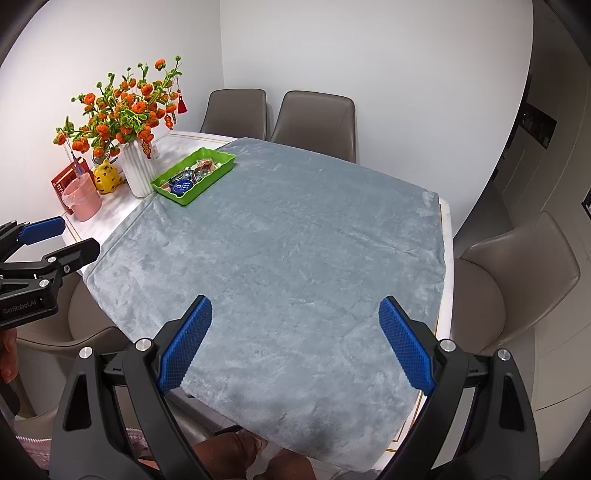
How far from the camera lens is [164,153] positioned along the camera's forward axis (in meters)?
0.825

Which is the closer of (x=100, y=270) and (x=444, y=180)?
(x=100, y=270)

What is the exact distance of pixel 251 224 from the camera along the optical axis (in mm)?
535

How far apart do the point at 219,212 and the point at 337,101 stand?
34.52 inches

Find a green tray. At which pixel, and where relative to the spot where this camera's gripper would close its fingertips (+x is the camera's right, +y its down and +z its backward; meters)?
(225, 157), offset (-0.229, -0.300, -0.561)

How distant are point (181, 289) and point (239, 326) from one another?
0.485 feet

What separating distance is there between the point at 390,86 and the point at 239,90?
822 millimetres

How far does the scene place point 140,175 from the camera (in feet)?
1.805

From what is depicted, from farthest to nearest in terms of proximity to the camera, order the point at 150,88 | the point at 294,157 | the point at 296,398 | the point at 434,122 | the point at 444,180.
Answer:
the point at 444,180, the point at 434,122, the point at 294,157, the point at 150,88, the point at 296,398

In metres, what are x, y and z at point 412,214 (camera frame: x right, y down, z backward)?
(0.331, -0.066, -0.577)

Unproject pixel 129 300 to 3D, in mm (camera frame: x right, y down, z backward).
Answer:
(-357, 135, -382)

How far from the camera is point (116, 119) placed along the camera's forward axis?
0.389 metres

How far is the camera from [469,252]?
0.821 metres

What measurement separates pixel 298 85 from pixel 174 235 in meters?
1.049

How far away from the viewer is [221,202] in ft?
1.929

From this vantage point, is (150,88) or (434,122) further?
(434,122)

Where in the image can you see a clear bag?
(82, 199)

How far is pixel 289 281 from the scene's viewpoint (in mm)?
436

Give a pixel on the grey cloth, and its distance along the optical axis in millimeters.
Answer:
[277, 258], 473 millimeters

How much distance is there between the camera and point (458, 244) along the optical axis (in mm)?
1325
